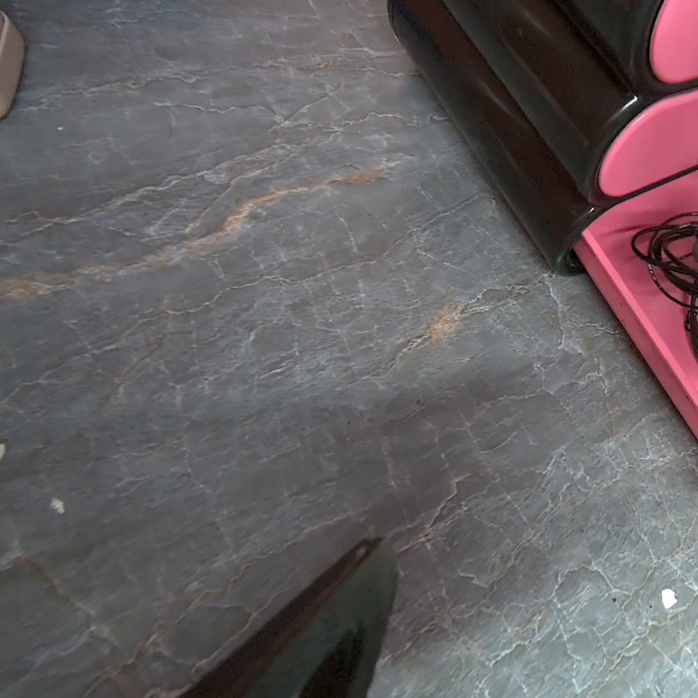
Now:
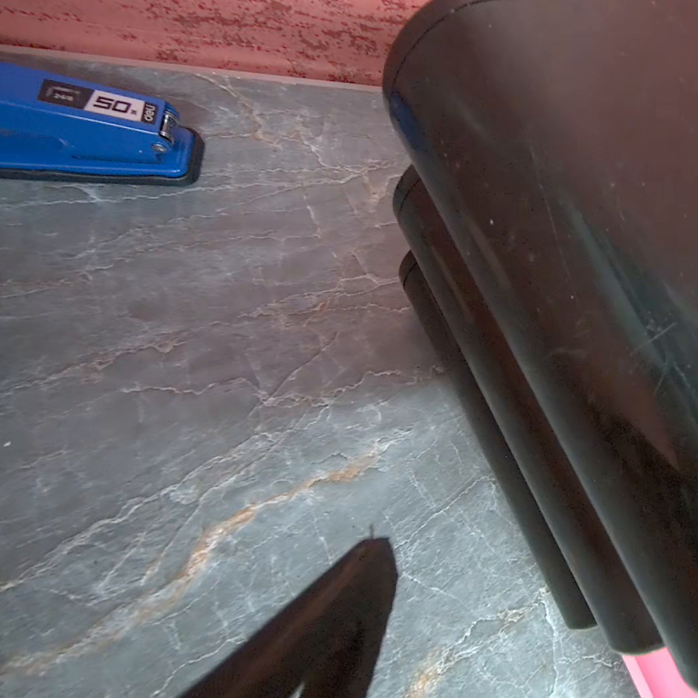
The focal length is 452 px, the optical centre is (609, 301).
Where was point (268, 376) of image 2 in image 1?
[283, 107]
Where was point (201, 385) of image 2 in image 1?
[224, 107]
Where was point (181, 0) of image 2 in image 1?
out of view
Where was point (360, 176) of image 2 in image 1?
out of view
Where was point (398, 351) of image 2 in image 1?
[398, 102]
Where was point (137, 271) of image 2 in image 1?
[159, 26]
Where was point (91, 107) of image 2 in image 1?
out of view
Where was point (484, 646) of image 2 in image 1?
[495, 307]
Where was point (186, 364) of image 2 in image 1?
[209, 92]
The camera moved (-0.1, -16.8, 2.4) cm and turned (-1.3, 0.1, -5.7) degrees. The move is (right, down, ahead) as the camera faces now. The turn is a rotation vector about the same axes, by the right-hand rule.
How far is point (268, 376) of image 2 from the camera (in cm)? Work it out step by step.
Match in image 1: (283, 107)
Lens distortion: small, but non-square pixels can throw off triangulation
Estimated depth ≈ 23.8 cm
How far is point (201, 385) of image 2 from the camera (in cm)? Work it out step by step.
Match in image 1: (224, 107)
Lens distortion: small, but non-square pixels can throw off triangulation
Estimated depth ≈ 22.6 cm
